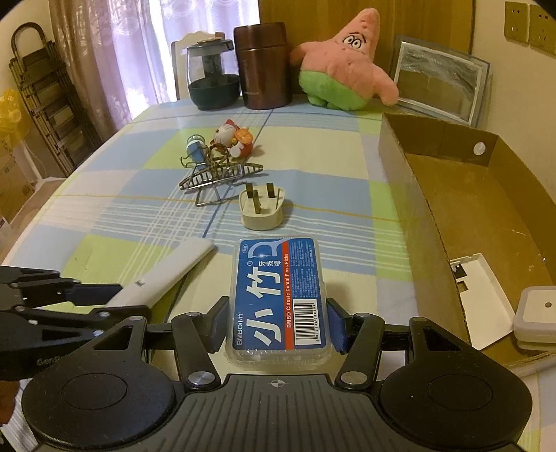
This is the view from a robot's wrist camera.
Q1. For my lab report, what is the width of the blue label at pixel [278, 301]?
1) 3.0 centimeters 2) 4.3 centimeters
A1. 2

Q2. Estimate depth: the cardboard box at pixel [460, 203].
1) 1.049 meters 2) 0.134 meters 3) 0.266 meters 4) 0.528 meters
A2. 3

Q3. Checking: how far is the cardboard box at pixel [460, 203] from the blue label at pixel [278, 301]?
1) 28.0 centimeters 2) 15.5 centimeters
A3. 1

